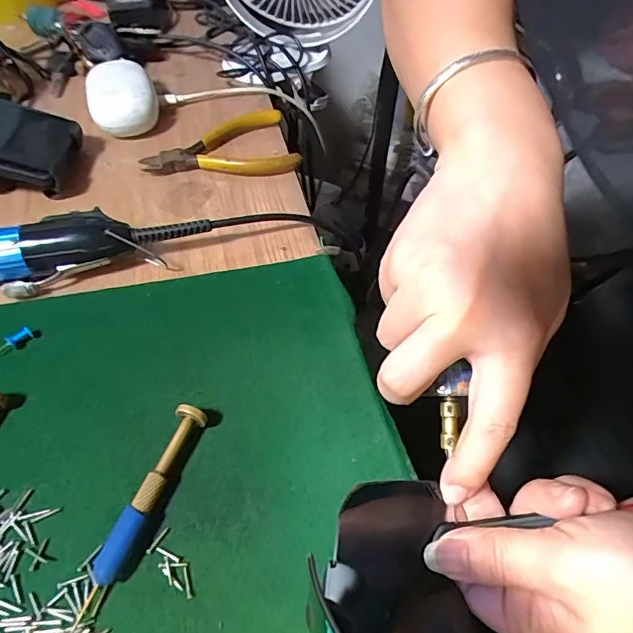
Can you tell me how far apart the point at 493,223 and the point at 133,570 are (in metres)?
0.205

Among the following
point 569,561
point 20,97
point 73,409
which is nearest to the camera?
point 569,561

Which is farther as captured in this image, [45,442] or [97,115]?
[97,115]

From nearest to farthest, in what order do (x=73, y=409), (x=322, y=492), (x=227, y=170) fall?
(x=322, y=492) → (x=73, y=409) → (x=227, y=170)

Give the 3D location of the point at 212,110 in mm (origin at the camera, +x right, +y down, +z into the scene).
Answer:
(-96, -191, 434)

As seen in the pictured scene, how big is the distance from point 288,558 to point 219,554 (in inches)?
1.19

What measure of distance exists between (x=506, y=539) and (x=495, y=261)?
107mm

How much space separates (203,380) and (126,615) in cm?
10.8

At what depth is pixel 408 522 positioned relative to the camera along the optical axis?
20.5 cm

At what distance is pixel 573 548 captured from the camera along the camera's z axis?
162 mm

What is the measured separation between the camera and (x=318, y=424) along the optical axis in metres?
0.239

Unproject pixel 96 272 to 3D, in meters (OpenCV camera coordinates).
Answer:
(-0.140, -0.028, 0.299)

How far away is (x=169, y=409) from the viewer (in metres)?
0.242

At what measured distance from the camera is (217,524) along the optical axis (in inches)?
8.29

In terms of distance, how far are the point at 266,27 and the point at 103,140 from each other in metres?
0.219

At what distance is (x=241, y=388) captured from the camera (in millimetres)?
250

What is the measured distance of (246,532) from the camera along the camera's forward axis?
0.209m

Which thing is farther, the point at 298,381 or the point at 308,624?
the point at 298,381

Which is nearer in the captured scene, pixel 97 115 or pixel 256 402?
pixel 256 402

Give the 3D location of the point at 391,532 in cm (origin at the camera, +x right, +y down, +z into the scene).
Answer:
(3.3, 9.4, 20.3)

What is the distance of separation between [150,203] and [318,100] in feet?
0.809

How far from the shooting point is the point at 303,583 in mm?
197

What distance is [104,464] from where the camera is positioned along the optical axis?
226 millimetres
